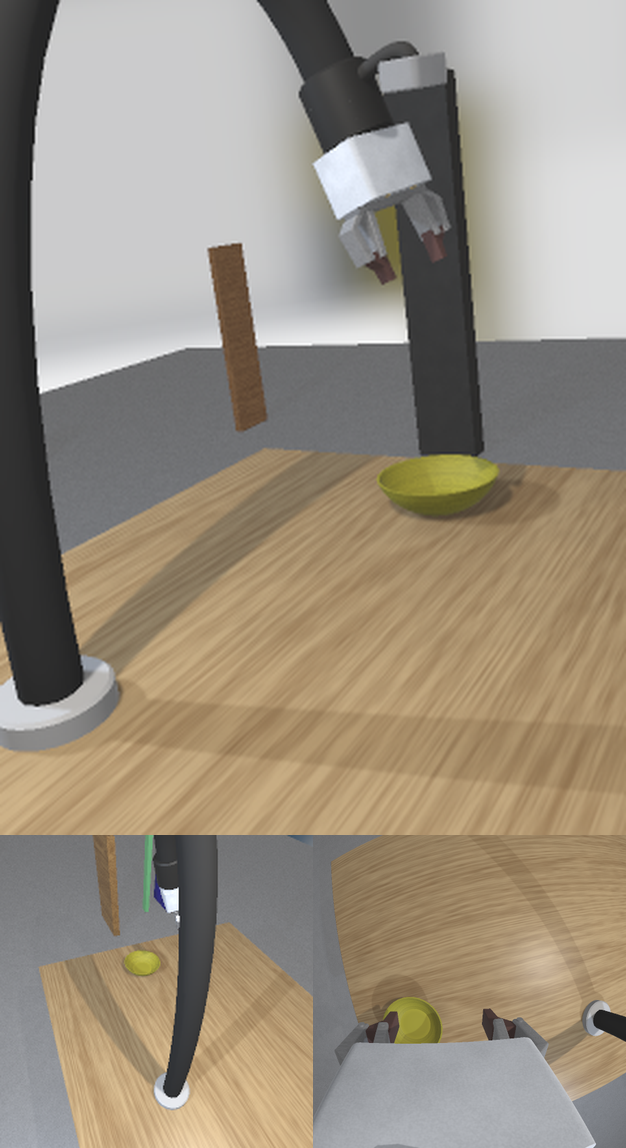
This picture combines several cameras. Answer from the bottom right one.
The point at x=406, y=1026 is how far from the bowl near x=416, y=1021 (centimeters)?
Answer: Approximately 2.6 cm.
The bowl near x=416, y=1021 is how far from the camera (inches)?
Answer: Approximately 16.1 in.
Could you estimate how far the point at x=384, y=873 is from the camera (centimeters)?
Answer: Approximately 38.0 cm.
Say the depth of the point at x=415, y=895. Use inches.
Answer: Approximately 15.3 in.
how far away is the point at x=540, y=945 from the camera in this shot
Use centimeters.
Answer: Approximately 40.7 cm.
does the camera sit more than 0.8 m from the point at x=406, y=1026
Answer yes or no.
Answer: No.
